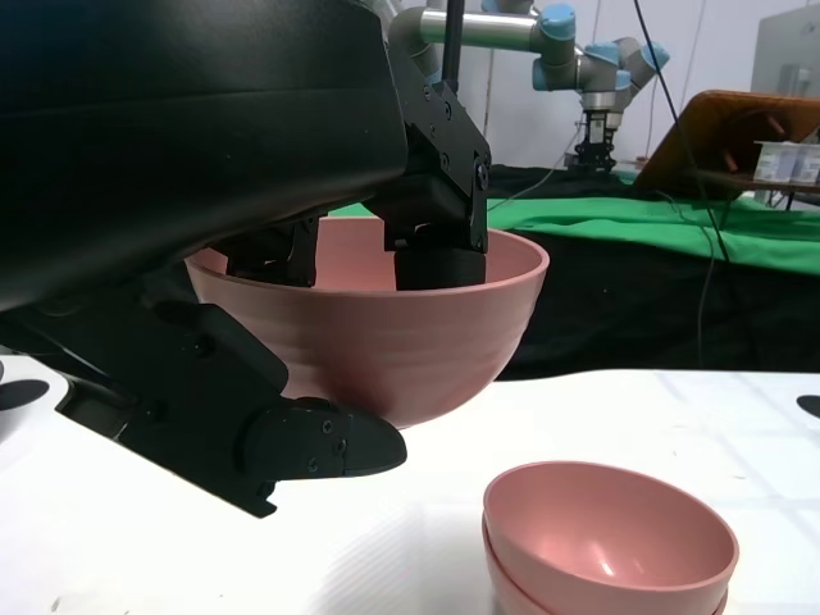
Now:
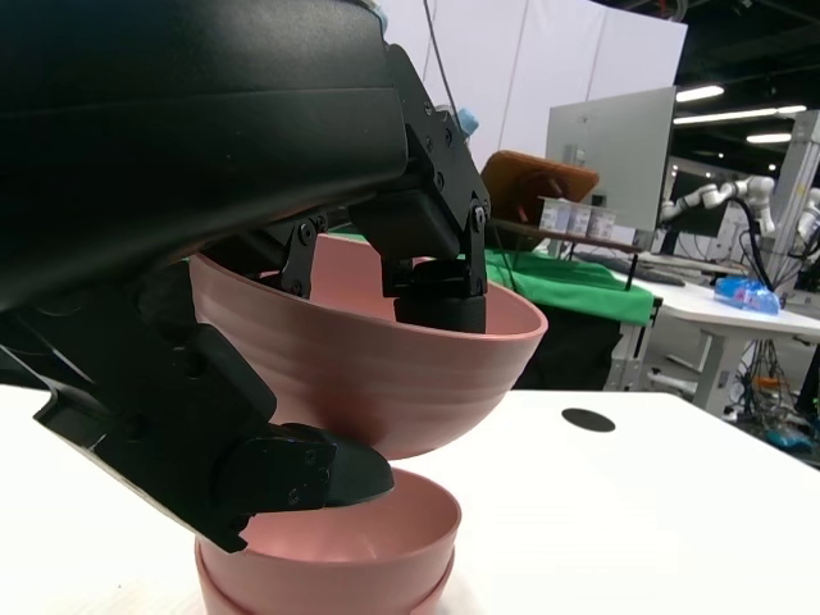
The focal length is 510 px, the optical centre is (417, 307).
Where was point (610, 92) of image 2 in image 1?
out of view
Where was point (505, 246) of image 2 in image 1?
[710, 199]
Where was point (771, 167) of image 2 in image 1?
out of view
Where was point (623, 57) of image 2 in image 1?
out of view
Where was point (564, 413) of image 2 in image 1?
[800, 400]
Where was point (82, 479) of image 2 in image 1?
hidden
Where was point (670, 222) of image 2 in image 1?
out of view
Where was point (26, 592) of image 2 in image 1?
[339, 550]
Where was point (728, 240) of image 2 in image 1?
out of view
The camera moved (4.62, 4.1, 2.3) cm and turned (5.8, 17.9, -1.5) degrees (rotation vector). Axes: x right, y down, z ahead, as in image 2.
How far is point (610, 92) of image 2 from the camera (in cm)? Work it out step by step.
In image 1: out of view, so can't triangulate
Depth by eye ≈ 227.9 cm
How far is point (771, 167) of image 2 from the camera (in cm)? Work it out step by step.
In image 1: out of view, so can't triangulate
Depth by eye ≈ 449.9 cm
